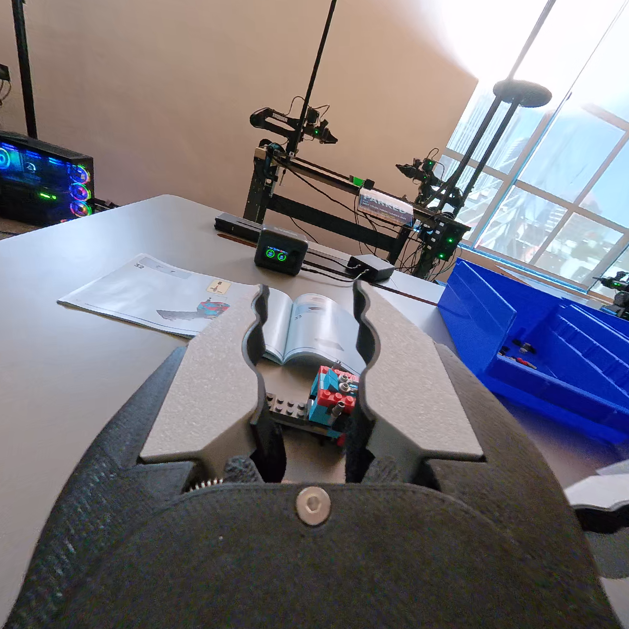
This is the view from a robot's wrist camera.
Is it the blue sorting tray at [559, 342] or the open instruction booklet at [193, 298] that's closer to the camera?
open instruction booklet
